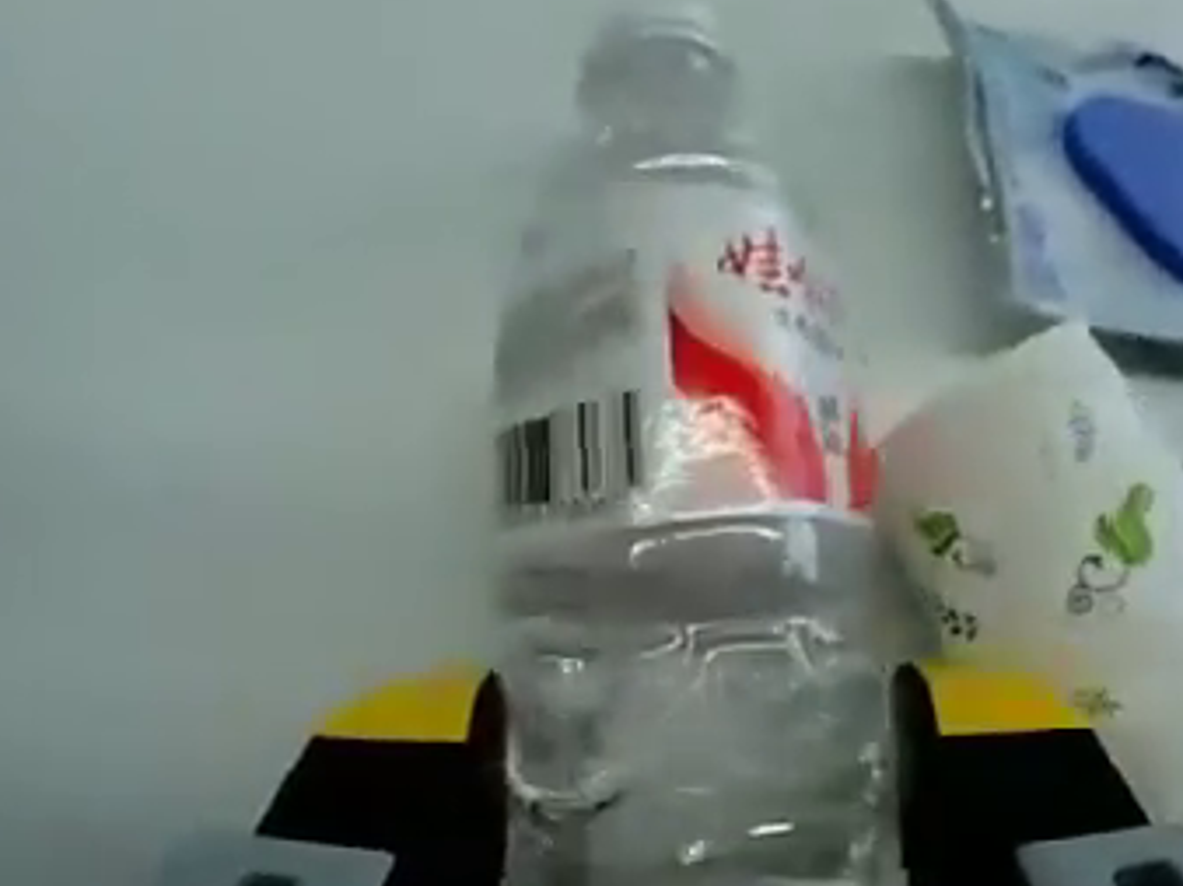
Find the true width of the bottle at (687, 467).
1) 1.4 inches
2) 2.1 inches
2
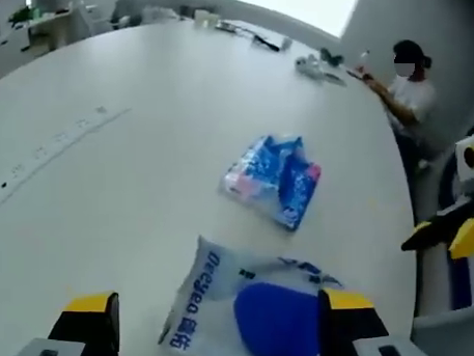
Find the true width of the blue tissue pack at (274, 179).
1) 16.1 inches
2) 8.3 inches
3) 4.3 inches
3
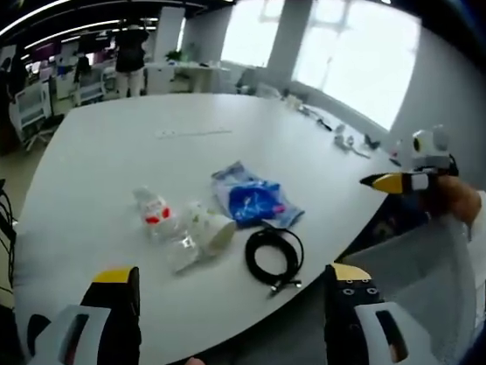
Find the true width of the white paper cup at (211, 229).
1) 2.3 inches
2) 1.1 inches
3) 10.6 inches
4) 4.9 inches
1
